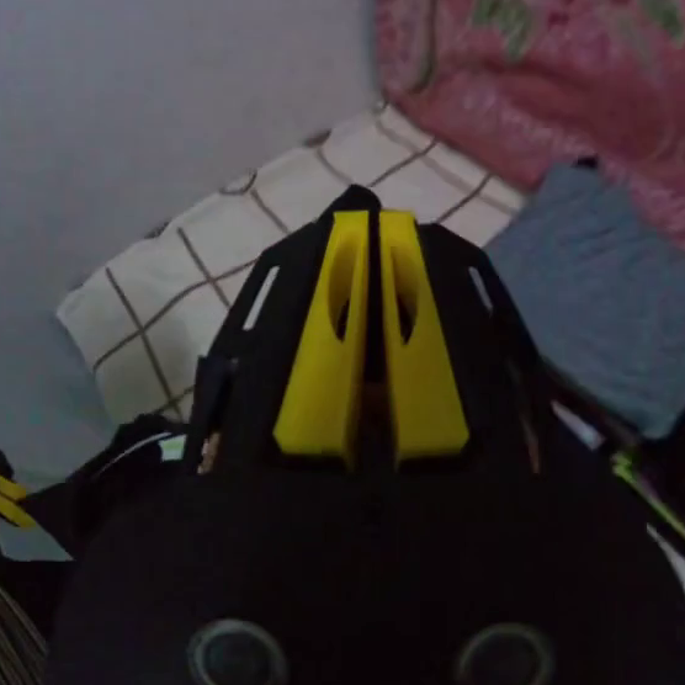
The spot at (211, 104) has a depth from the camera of 0.659 m.
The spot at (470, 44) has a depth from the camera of 0.495 m.
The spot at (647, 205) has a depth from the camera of 0.439 m.
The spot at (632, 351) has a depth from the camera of 0.360 m.
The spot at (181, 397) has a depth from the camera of 0.707 m.
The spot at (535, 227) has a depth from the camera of 0.443 m.
